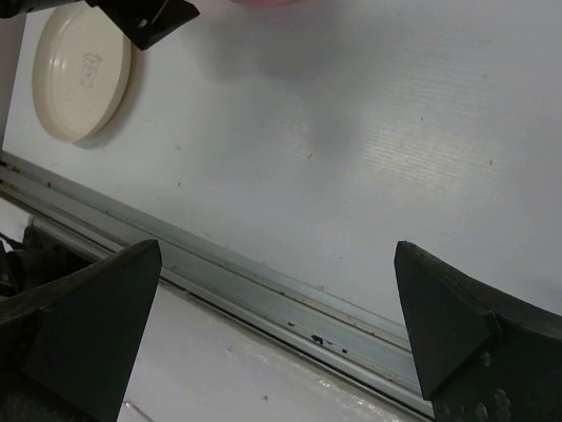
Question: Please report the distance between the lens and the spot at [198, 322]. Measure in mm. Just the number.
Answer: 419

Question: Estimate how far from the lens the spot at [545, 320] is. Measure in mm. Just the number.
Answer: 77

Question: I need the actual distance from the spot at [365, 405] to the spot at [224, 298], not the on-screen one. Measure in mm. Just the number.
Answer: 170

Question: I'd like the distance from the camera to the spot at [39, 29]. Measure in mm. Just the number.
Answer: 614

Question: Depth reading at the spot at [26, 367] (mm)? Just the number.
Answer: 78

Question: Which is closer to where the photo was taken from, the spot at [224, 298] or the spot at [501, 288]?
Answer: spot at [501, 288]

Question: Compute the norm of the vector from the spot at [545, 320] to the spot at [26, 367]. Measure in mm. Just the number.
Answer: 98

Question: Estimate how far the spot at [501, 288] lies from the spot at [198, 322] in the physical scene. Measure in mm. Just the number.
Answer: 279

